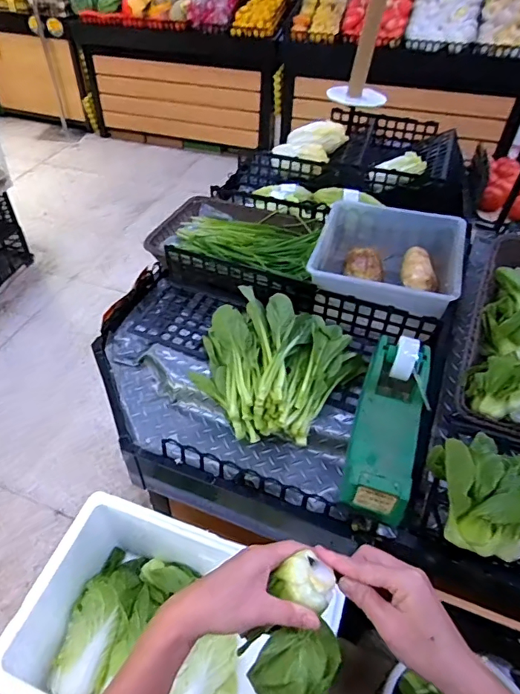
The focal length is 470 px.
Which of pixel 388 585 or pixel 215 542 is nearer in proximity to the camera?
pixel 388 585

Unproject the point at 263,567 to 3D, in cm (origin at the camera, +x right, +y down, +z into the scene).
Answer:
(0.2, 19.9, 42.0)

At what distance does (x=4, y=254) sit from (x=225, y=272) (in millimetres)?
1897

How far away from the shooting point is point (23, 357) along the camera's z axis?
6.838 feet

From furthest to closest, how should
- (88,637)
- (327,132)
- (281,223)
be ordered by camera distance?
(327,132) > (281,223) > (88,637)

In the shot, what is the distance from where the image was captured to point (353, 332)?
106.4cm

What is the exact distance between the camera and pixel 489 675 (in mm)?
377

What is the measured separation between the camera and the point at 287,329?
2.956ft

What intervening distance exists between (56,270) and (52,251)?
0.18 m

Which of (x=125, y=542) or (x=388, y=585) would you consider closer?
(x=388, y=585)

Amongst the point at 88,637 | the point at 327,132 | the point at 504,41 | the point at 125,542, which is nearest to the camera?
the point at 88,637

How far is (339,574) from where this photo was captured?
42.8 centimetres

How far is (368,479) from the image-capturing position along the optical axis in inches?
28.56

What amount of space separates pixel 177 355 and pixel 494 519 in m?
0.64

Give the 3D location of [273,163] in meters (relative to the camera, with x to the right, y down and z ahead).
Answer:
(0.039, -0.565, 1.471)

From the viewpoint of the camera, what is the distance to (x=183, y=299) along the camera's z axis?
1.14m

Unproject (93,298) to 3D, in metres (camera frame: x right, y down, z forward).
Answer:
(-0.854, -0.247, 2.347)

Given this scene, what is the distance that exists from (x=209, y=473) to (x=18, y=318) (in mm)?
1840

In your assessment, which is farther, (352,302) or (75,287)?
(75,287)

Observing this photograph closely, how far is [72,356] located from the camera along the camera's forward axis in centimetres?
204.8

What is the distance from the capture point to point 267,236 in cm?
127.8

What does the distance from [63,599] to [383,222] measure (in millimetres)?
1123

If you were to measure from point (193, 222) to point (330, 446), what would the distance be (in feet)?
2.44
